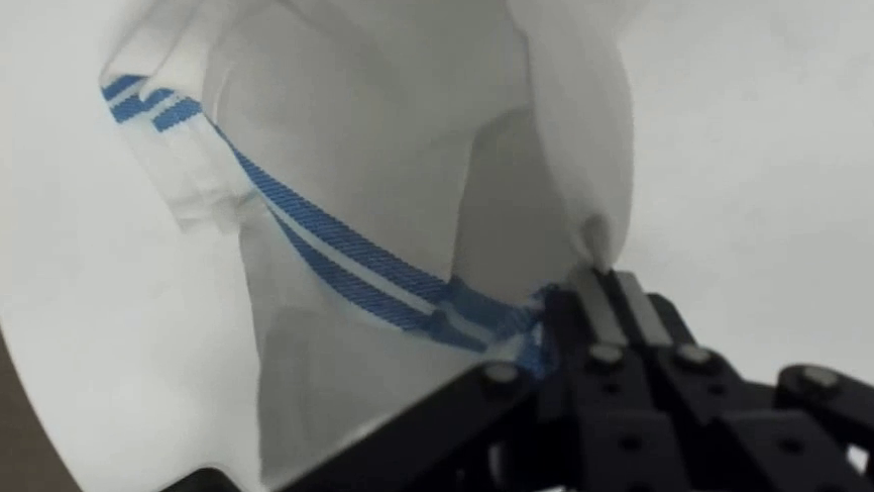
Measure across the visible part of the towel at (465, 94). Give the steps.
Actual size ≈ 24.6 cm
Edges: (175, 217), (625, 28)
Size in pixels = √((625 - 175)² + (217 - 28)²) = 488 px
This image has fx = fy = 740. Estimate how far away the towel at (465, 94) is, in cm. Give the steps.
Depth = focal length × actual size / size in pixels = 740 × 24.6 / 488 = 37.3 cm
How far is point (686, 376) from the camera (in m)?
0.123
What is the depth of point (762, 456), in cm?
9.5
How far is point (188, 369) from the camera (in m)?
0.428
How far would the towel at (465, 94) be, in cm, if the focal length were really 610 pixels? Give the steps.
Depth = focal length × actual size / size in pixels = 610 × 24.6 / 488 = 30.8 cm
